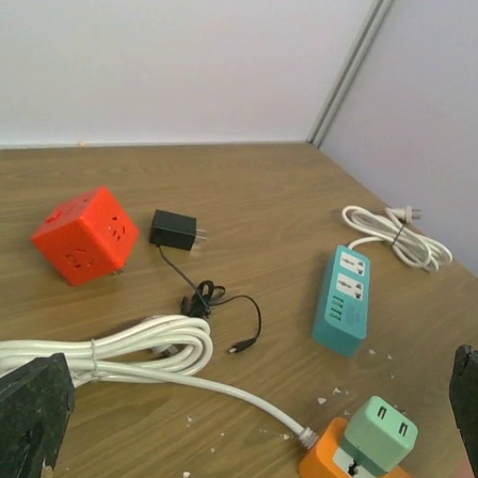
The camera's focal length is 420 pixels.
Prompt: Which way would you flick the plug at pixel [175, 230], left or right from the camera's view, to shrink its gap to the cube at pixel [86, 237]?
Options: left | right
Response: left

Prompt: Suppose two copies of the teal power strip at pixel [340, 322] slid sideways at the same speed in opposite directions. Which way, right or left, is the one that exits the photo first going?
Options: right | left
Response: right

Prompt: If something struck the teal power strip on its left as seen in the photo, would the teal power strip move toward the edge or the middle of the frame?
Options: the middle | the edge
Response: the edge

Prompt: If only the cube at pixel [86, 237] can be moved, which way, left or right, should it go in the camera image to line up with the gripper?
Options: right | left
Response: right

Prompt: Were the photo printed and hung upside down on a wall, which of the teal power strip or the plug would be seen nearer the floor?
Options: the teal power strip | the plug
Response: the plug

